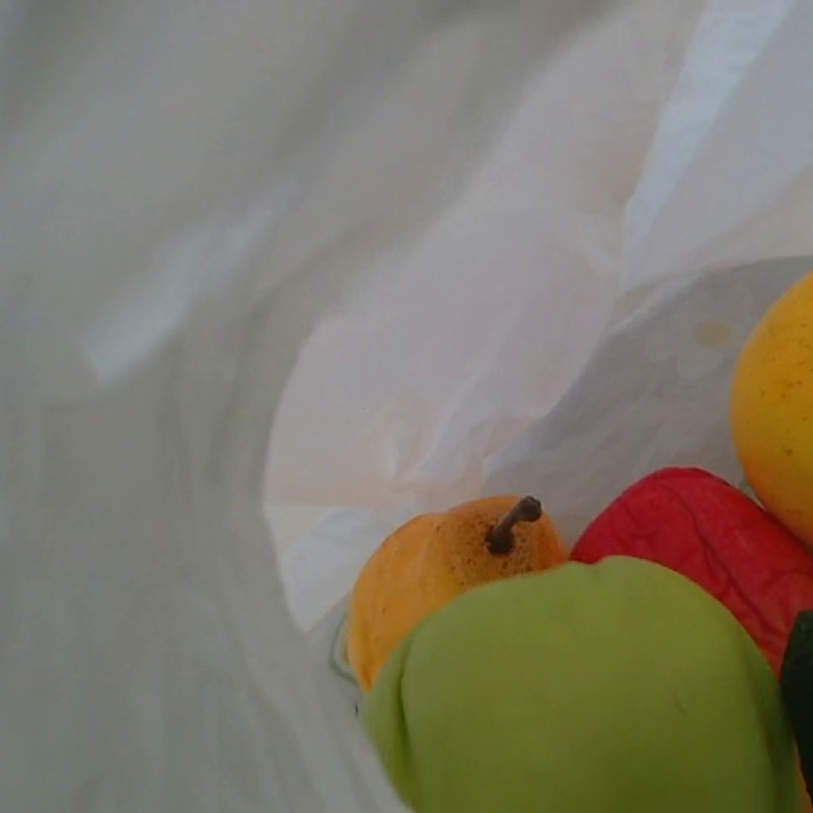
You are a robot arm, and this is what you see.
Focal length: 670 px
Would someone who claims the red fruit at pixel column 707, row 529 lies right of the image centre be mistaken?
no
For the red fruit at pixel column 707, row 529 to have a larger x coordinate than the small orange fruit at pixel column 432, row 568, which way must the x-axis increase across the image: left or right?
right
With a dark bar growing down from the image's top, would the red fruit at pixel column 707, row 529 stay uncovered longer than the green fruit at pixel column 585, row 695?
no
Which would survive longer if the image were gradually cropped from the right: the small orange fruit at pixel column 432, row 568 or the green fruit at pixel column 585, row 695?
the small orange fruit
Which of the red fruit at pixel column 707, row 529 or the green fruit at pixel column 585, row 695 would a wiper moving upward from the image's bottom border reach sooner?
the green fruit
To make the centring error on the green fruit at pixel column 585, row 695 worse, should the camera be rotated right or left?
left
